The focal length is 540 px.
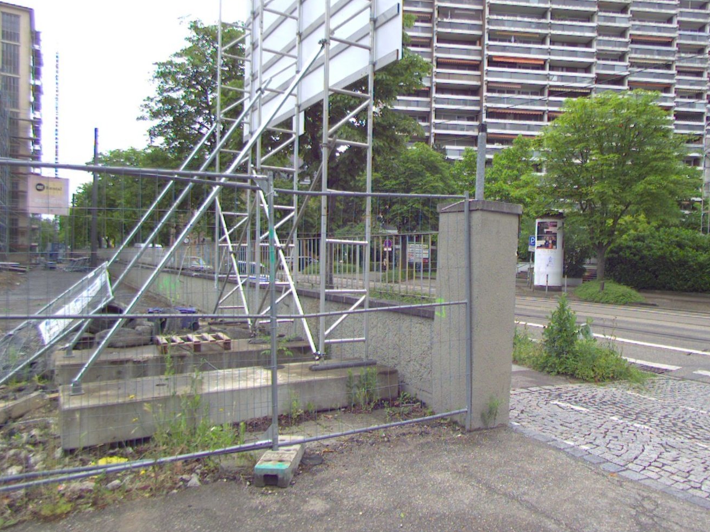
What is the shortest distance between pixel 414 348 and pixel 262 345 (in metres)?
2.36

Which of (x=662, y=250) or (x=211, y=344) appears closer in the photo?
(x=211, y=344)

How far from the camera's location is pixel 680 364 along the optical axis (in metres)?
8.66

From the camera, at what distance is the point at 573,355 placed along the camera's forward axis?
7752mm

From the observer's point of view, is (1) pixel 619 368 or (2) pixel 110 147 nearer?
(1) pixel 619 368

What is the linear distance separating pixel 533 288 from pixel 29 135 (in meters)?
62.8

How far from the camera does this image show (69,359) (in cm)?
586

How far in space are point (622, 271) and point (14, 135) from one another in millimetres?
67033

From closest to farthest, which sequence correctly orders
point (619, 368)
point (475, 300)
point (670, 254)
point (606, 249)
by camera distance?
point (475, 300) < point (619, 368) < point (670, 254) < point (606, 249)

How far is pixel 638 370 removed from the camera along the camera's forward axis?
25.8ft

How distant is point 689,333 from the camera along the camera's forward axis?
11.5m

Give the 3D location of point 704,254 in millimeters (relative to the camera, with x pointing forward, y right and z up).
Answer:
(26356, 17964, 583)

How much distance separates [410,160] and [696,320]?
28064 mm

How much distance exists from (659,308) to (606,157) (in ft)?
31.9

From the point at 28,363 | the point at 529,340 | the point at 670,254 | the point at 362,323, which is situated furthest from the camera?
the point at 670,254

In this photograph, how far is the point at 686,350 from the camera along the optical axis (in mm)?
9871

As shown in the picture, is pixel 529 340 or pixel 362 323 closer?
pixel 362 323

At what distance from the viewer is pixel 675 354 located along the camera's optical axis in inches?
372

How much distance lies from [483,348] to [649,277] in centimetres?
2839

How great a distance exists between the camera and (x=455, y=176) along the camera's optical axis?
51432 mm

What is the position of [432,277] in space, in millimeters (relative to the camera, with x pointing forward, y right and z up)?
(4985, 732, -103)

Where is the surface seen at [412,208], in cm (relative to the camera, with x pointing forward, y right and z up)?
(3914, 430, 403)

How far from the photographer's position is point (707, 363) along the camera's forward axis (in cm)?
856
